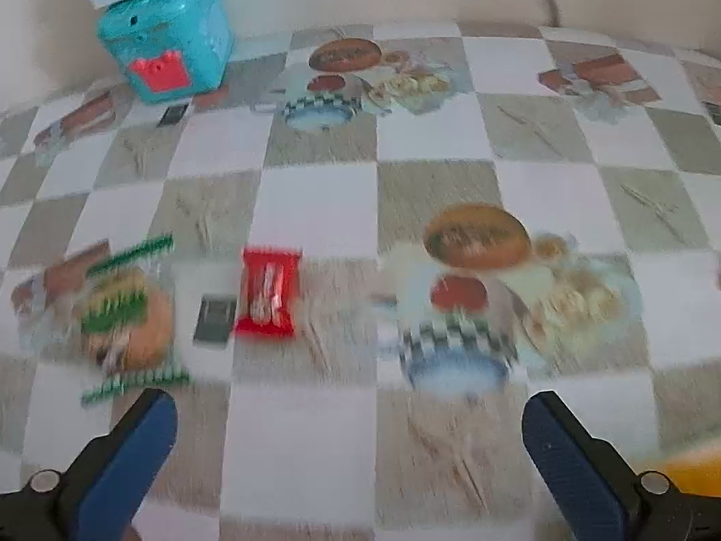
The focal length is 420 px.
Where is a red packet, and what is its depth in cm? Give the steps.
Position in the image: (268, 288)
Edges: (263, 335), (272, 251)
Apparent span = √((272 − 263)² + (335 − 251)²) = 84 px
Real span ≈ 3.9 cm
Distance from the camera = focal length × real span ÷ apparent span = 420 × 3.9 ÷ 84 = 19.5 cm
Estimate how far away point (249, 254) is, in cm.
19.7
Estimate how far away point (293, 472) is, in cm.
16.2
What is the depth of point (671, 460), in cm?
11.4
